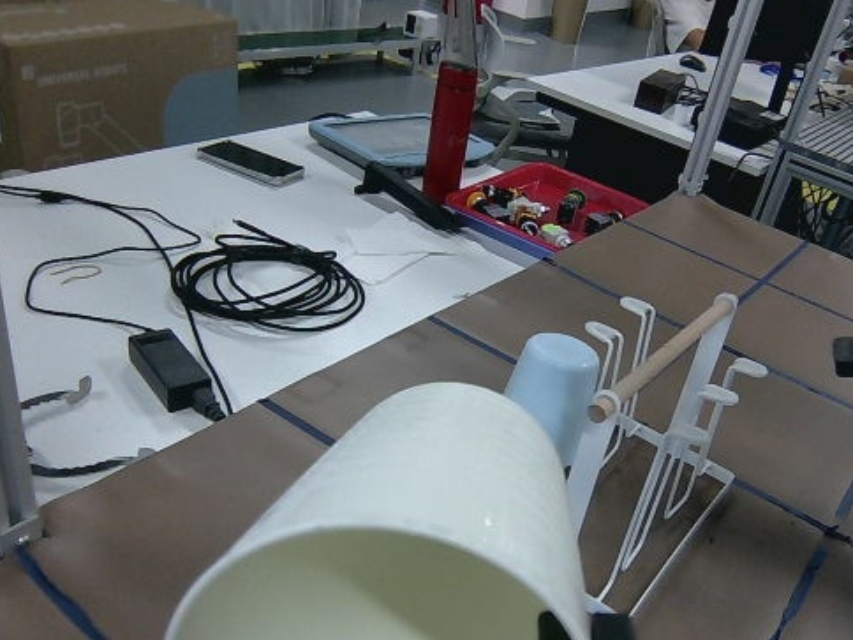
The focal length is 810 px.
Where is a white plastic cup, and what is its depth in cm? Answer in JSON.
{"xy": [374, 609], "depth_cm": 19.6}
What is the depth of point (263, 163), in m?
1.338
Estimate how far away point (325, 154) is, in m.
1.442
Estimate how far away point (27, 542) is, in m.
0.547
